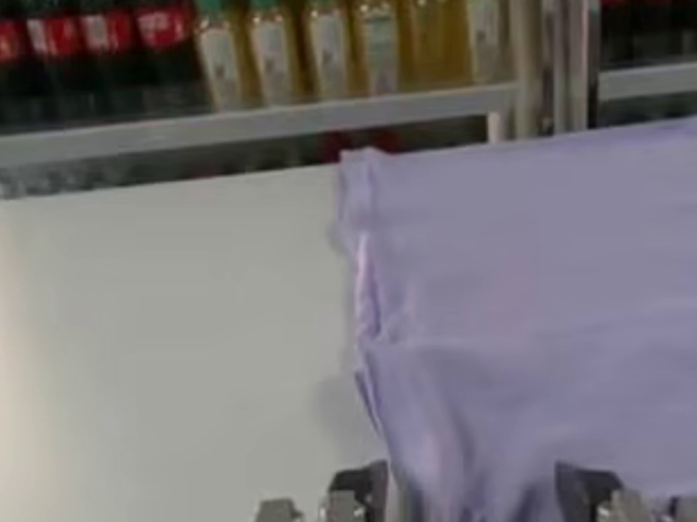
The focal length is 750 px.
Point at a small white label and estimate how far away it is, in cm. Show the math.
Location: (328, 28)
Opposite edges: (325, 17), (334, 98)
Size in the image = sqrt((334 - 325)**2 + (98 - 17)**2) = 81 px
Real size ~ 10.7 cm
Depth = focal length * real size / size in the image = 750 * 10.7 / 81 = 99.1 cm
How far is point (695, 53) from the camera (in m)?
1.11
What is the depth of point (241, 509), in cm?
24.3
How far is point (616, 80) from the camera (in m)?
1.07
